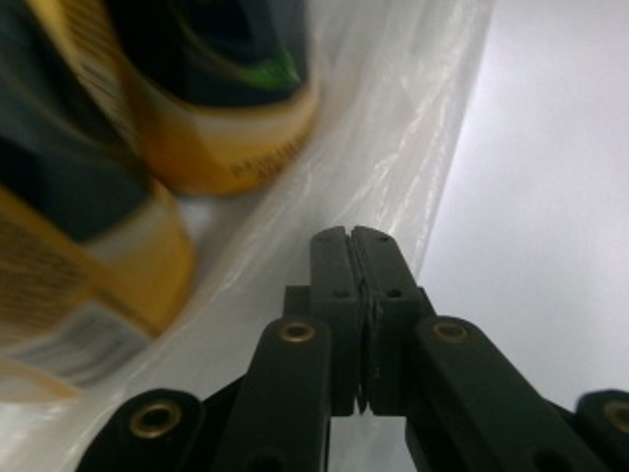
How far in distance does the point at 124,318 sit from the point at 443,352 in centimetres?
6.1

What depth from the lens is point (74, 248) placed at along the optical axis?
0.217ft

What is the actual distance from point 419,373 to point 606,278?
8.4 cm

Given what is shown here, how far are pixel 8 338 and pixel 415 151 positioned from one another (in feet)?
0.358

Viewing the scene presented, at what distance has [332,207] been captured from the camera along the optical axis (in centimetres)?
12.7

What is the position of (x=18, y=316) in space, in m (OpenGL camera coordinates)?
(-0.045, -0.012, -0.064)

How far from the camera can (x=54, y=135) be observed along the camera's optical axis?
6.0cm

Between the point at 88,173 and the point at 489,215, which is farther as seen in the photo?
the point at 489,215

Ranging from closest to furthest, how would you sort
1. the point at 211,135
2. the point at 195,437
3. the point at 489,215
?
the point at 195,437, the point at 211,135, the point at 489,215

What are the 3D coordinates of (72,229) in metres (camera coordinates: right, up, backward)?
(-0.037, 0.001, -0.065)

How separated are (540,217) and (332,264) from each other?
72 millimetres

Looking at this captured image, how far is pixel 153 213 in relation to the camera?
8.7 centimetres

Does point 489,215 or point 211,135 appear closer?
point 211,135

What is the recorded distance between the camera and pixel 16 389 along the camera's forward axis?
0.080m

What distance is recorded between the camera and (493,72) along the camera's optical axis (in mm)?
145

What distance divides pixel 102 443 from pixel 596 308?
0.395ft

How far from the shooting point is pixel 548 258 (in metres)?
0.121

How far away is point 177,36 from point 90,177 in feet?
0.100

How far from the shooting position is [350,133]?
5.33 inches

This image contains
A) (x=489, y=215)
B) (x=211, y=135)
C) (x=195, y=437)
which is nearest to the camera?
(x=195, y=437)

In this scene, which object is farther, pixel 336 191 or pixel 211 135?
pixel 336 191

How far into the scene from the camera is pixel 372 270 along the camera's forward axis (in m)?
0.088

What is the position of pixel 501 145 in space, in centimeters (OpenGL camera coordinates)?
(5.8, 2.8, -13.5)
